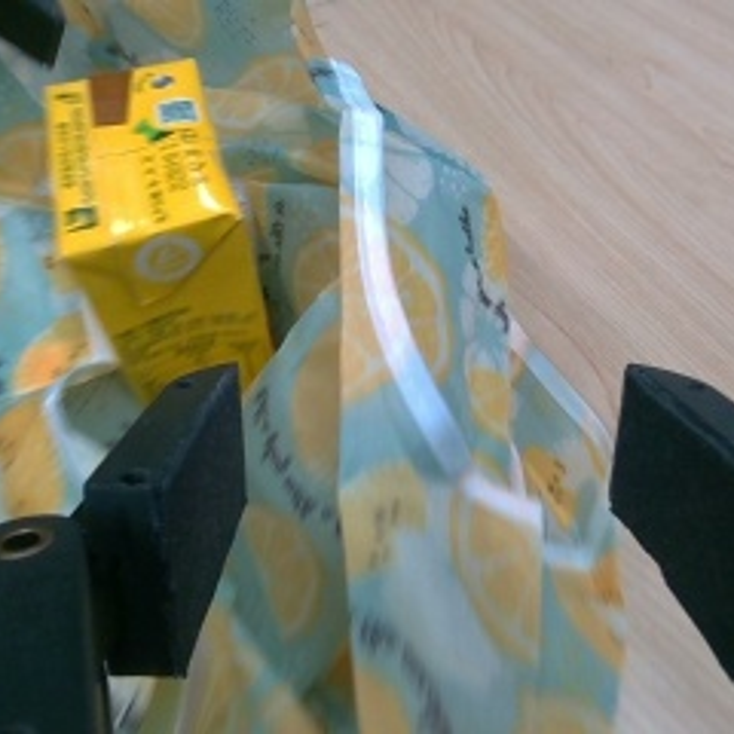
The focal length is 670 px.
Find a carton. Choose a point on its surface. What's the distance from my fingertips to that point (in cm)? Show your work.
Where the fingertips would meet: pixel (424, 405), depth ~ 11.2 cm
Carton: pixel (151, 230), depth ~ 14.4 cm
Forward = object depth - fingertip depth = 14.4 - 11.2 = 3.2 cm
Right of the fingertips ~ -5.7 cm
Down from the fingertips ~ -3.6 cm
Straight-line distance = sqrt(forward**2 + right**2 + down**2) = sqrt(3.2**2 + (-5.7)**2 + (-3.6)**2) = 7.5 cm
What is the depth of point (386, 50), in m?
0.364
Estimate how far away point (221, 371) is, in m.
0.097
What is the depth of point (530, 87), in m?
0.345
